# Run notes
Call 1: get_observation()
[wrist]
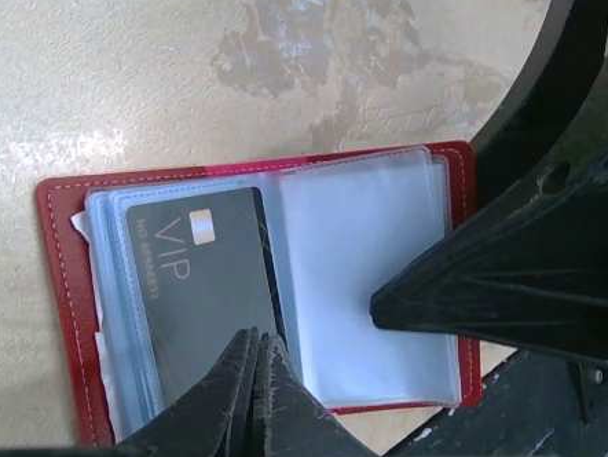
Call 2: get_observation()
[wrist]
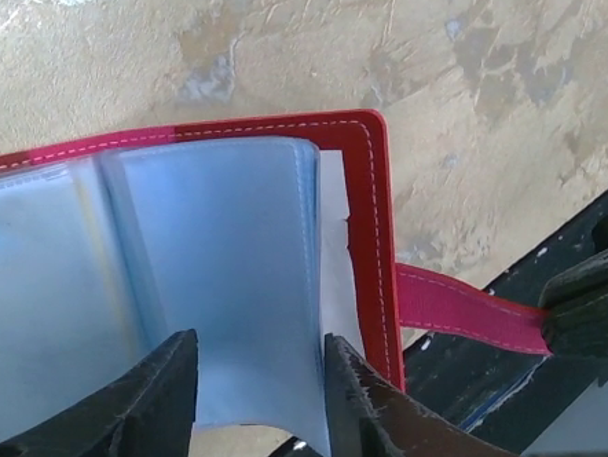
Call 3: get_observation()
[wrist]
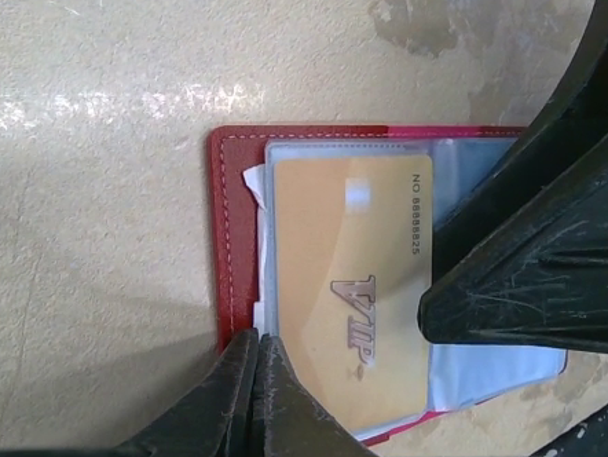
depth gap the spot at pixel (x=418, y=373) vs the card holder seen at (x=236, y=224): 3.1 cm.
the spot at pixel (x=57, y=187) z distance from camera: 12.2 cm.
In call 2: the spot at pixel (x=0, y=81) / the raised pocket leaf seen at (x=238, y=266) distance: 7.7 cm.
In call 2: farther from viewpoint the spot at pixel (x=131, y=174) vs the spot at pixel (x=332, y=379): The spot at pixel (x=131, y=174).
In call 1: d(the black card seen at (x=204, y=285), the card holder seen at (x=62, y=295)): 4.4 cm.
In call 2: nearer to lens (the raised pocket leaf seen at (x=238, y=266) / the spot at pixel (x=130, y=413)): The spot at pixel (x=130, y=413).
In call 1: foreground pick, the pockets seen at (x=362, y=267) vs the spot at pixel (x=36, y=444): The spot at pixel (x=36, y=444).
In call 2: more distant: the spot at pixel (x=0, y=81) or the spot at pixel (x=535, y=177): The spot at pixel (x=535, y=177).
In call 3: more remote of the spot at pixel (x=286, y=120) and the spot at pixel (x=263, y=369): The spot at pixel (x=286, y=120).
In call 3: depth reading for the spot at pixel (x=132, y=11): 12.9 cm.
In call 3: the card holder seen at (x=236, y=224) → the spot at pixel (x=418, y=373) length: 8.0 cm.
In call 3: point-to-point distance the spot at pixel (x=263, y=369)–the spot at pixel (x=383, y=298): 6.3 cm.
